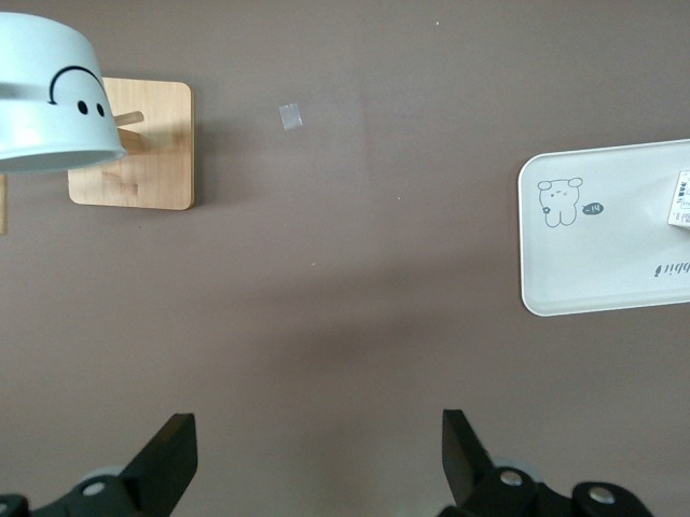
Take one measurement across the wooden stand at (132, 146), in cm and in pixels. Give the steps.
Real size: about 15.7 cm
Edge pixels: (129, 206), (137, 80)
Size in pixels = sqrt((137 - 129)^2 + (206 - 80)^2) = 126 px
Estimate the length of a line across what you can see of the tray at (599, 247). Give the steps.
Real size: about 21.8 cm
Edge pixels: (599, 149), (614, 308)
Size in pixels = sqrt((614 - 599)^2 + (308 - 149)^2) = 160 px
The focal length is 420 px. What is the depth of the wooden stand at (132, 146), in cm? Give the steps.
Distance from the camera = focal length * real size / size in pixels = 420 * 15.7 / 126 = 52.3 cm
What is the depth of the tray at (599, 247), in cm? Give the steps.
Distance from the camera = focal length * real size / size in pixels = 420 * 21.8 / 160 = 57.2 cm
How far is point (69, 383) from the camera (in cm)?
59.6
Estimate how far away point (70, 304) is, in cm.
57.6
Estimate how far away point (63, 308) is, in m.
0.58
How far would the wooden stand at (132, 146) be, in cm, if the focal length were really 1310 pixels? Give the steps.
Distance from the camera = focal length * real size / size in pixels = 1310 * 15.7 / 126 = 163.2 cm
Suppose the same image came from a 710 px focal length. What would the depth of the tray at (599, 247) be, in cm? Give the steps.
Distance from the camera = focal length * real size / size in pixels = 710 * 21.8 / 160 = 96.7 cm
